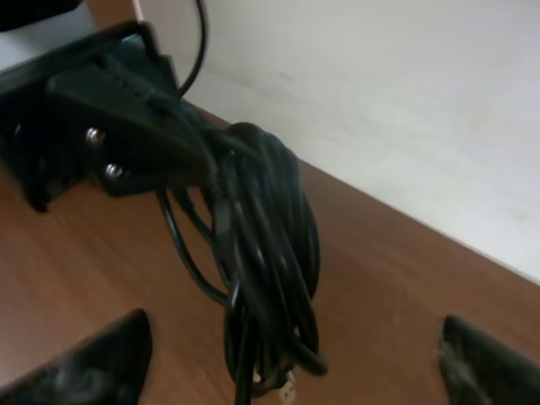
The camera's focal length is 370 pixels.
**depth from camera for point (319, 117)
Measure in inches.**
26.9 in.

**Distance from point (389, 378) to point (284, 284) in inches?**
15.2 in.

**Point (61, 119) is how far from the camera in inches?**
6.9 in.

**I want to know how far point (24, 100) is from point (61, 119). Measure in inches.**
0.6 in.

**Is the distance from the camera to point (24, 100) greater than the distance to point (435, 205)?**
No.

